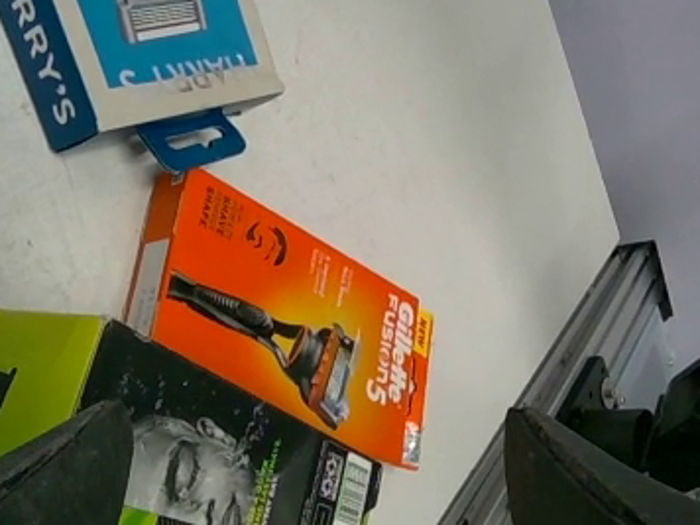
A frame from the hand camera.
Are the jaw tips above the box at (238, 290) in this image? no
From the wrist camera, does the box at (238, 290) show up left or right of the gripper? left
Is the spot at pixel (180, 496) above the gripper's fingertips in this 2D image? no
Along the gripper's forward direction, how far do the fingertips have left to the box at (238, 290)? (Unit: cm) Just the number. 15.1
